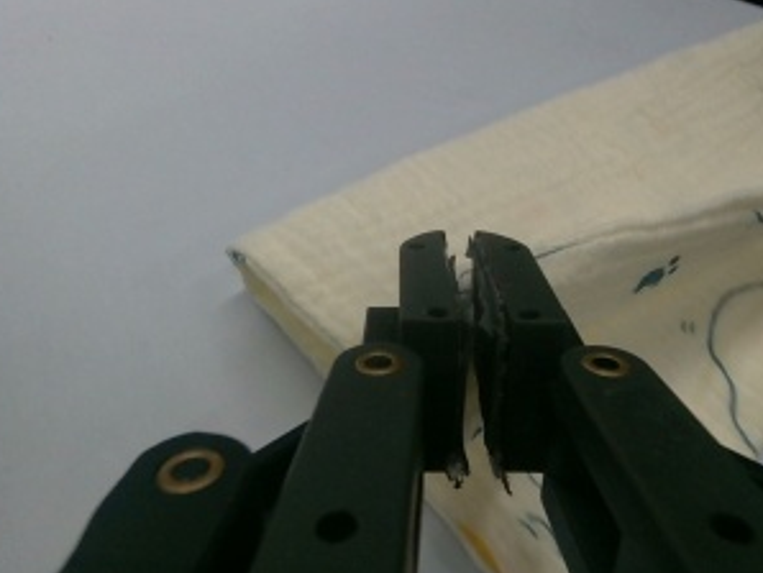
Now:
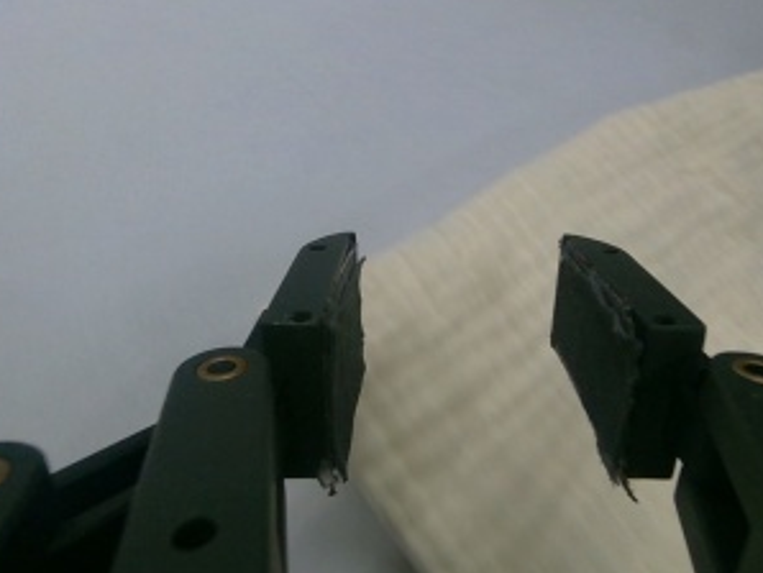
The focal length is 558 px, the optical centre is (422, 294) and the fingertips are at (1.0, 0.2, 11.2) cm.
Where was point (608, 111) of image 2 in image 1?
[533, 102]
